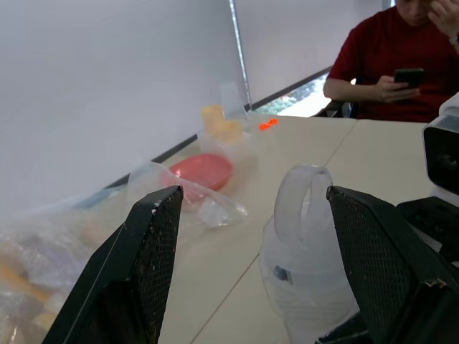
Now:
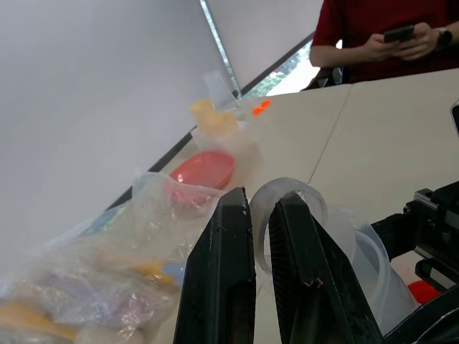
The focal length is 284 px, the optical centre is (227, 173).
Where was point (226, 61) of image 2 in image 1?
[244, 76]
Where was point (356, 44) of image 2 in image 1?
[368, 83]
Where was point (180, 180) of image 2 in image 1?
[178, 175]
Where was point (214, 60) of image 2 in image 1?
[233, 72]
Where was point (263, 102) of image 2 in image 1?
[271, 120]
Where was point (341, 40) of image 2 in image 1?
[355, 78]
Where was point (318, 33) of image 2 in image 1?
[336, 67]
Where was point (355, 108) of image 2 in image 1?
[355, 142]
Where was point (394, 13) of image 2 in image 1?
[409, 64]
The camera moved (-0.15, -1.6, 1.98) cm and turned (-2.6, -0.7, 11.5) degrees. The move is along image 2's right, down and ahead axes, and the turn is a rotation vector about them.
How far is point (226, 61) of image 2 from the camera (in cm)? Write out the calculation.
Same point in image 1: (244, 76)
Lens distortion: small
Corrected for the turn = (244, 76) rotated by (2.6, 0.7, -11.5) degrees = (226, 60)
Parallax in y = 60 - 61 = -1 px, too small to triangulate
Estimated depth ≈ 110.0 cm
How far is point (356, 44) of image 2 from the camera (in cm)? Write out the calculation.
Same point in image 1: (368, 83)
Lens distortion: small
Corrected for the turn = (368, 83) rotated by (2.6, 0.7, -11.5) degrees = (352, 41)
Parallax in x = 352 - 356 = -4 px, too small to triangulate
Estimated depth ≈ 107.0 cm
